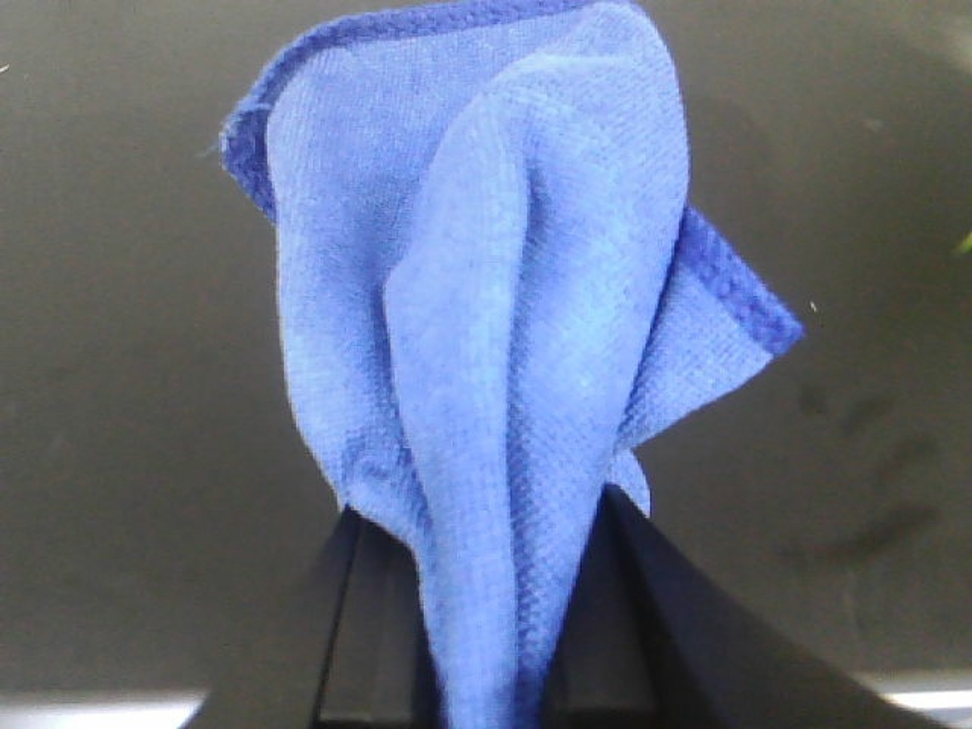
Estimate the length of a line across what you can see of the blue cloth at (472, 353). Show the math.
True span ~ 7.0 cm
Edge pixels: (303, 435), (719, 235)
Span in pixels = sqrt((719 - 303)**2 + (435 - 235)**2) = 462 px
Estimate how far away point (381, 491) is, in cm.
9.7
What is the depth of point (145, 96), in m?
0.580
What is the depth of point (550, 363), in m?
0.100
